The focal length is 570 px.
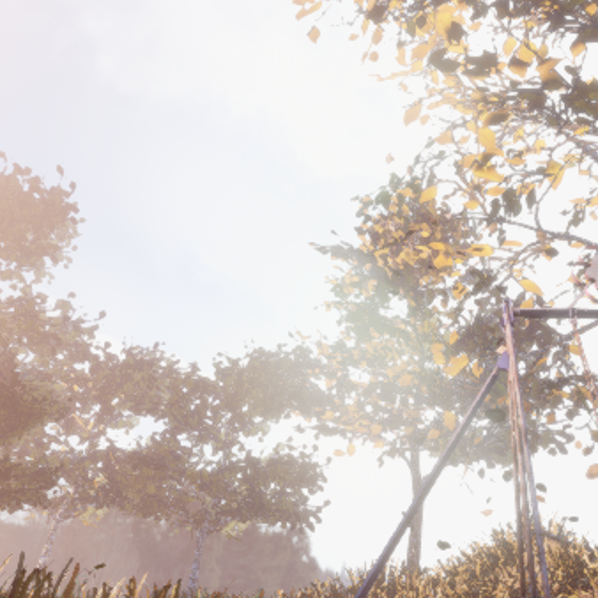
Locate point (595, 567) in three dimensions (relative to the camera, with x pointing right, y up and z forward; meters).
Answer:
(9.79, -8.60, 19.08)

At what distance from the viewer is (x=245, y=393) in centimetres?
4467

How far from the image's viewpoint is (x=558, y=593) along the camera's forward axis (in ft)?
62.4

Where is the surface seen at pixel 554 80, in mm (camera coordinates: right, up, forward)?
(8974, 7693, 18282)

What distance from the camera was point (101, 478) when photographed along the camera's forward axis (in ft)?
182

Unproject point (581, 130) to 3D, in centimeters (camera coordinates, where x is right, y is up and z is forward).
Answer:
(1068, 643, 1987)

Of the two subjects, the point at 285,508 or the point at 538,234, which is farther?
the point at 285,508

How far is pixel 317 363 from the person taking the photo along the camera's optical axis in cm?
4400

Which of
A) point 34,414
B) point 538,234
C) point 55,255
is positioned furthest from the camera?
point 55,255

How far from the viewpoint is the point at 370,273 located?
49.3 meters

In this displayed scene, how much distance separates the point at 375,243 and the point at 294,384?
1341 centimetres

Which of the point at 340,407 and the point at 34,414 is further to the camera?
the point at 340,407

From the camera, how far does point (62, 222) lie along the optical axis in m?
44.5

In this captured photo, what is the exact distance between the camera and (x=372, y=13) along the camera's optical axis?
19.2 meters

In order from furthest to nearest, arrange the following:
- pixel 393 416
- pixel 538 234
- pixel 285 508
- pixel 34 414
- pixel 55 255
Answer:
pixel 55 255 > pixel 285 508 > pixel 393 416 > pixel 34 414 > pixel 538 234

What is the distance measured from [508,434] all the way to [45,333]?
1353 inches

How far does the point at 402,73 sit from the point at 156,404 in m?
33.4

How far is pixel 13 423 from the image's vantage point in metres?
26.9

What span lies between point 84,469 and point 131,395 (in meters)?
6.51

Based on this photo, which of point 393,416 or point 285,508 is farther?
point 285,508

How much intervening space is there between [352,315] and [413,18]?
21853 millimetres

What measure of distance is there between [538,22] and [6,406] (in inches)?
1069

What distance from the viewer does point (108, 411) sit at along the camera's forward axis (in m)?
50.8
